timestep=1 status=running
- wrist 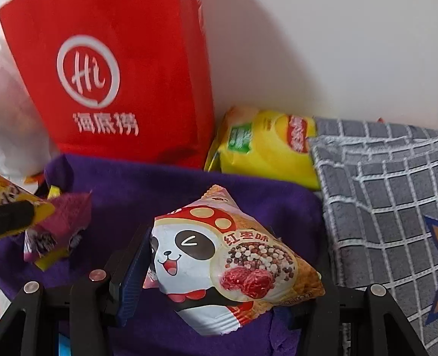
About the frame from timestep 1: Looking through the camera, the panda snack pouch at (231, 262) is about 7.4 centimetres away.
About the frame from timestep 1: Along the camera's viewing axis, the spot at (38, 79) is 19.6 centimetres out.
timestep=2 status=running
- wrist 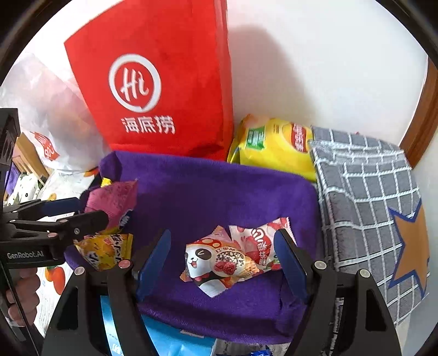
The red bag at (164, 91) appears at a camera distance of 16.3 centimetres.
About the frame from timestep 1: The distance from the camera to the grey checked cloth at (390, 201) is 22.1 centimetres.
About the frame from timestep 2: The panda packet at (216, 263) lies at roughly 12.2 centimetres from the camera.
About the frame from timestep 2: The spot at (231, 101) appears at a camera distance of 24.6 centimetres.
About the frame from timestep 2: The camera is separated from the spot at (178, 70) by 14.1 centimetres.
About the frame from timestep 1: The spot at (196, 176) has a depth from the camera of 25.8 centimetres.
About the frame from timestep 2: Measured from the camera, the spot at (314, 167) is 19.8 centimetres away.
